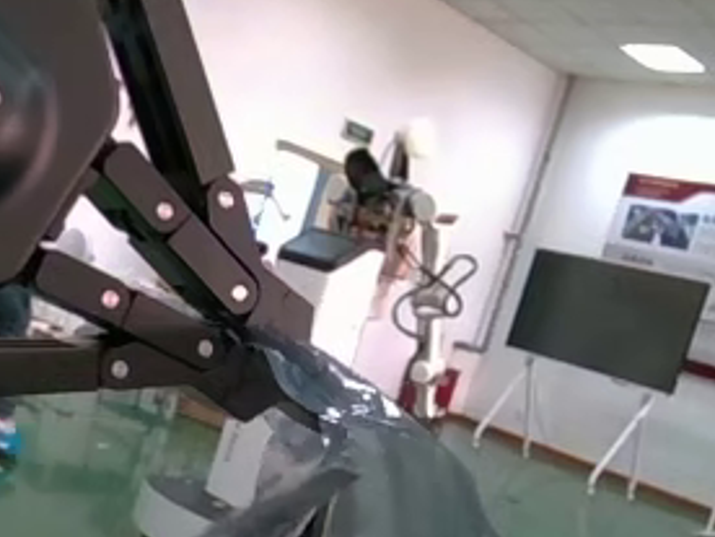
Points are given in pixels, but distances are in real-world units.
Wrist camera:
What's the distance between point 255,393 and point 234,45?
6.94 metres
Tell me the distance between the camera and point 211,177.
0.24 metres
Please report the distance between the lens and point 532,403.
7.66 metres
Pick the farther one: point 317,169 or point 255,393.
point 317,169
